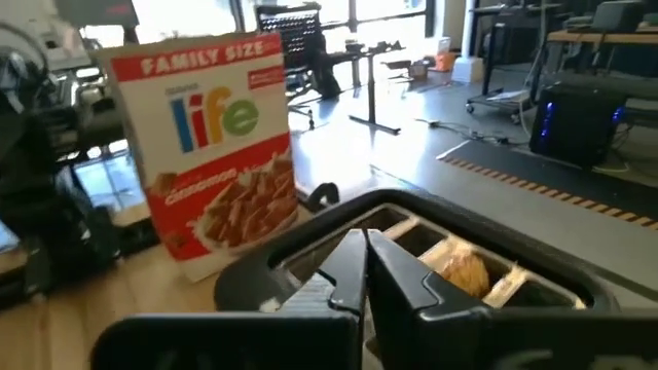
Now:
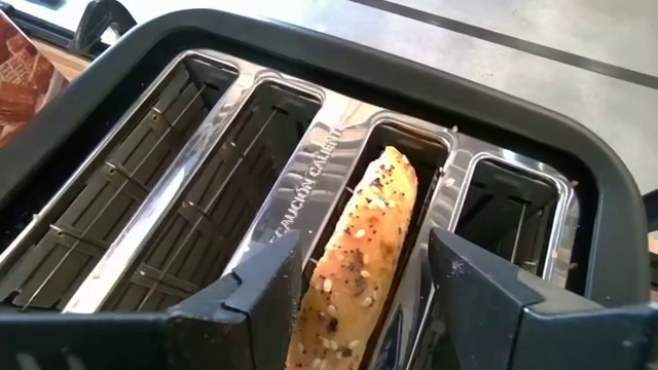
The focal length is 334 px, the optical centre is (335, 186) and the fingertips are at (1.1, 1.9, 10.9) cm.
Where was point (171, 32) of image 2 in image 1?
[380, 195]
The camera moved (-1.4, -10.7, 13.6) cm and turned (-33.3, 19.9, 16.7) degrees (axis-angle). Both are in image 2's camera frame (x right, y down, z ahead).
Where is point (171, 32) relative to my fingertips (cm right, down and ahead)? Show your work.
Match in image 1: (380, 195)
Lens distortion: too large to triangulate
Estimated depth ~ 16.0 cm
Right of the camera = (x - centre x) * depth / focal length = (171 - 335) * 16.0 / 334 = -7.9 cm
Down from the camera = (y - centre y) * depth / focal length = (32 - 186) * 16.0 / 334 = -7.4 cm
From the fingertips = (right, down, depth) - fingertips = (-7.9, -7.4, 16.0) - (1.1, 1.9, 10.9) = (-9.0, -9.3, 5.1) cm
Between the fingers? no
